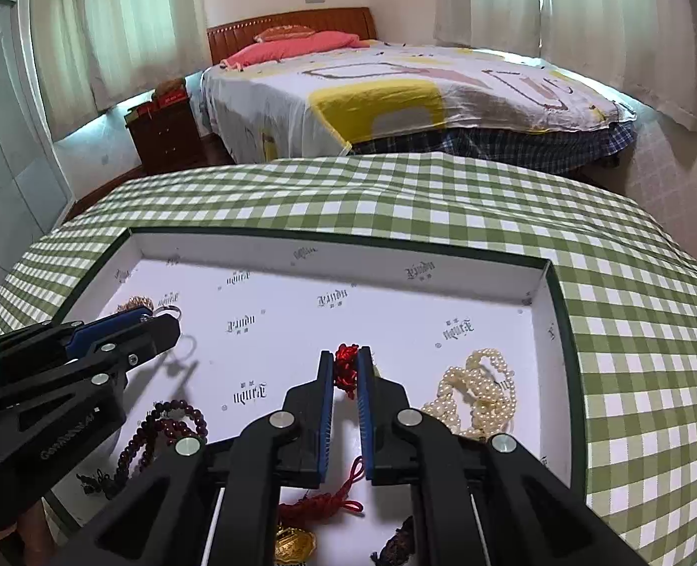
Q1. Please report the distance between the lens and the red knot seen at [346, 366]. Measure in inches. Leave out the unit.
A1. 4.8

Q2. Please report the distance between the lens and the gold charm seen at [293, 543]. Measure in inches. Leave out the unit.
A2. 3.5

Q3. Please report the distance between the lens and point [259, 115]. Measure in inches. Leave out the unit.
A3. 21.2

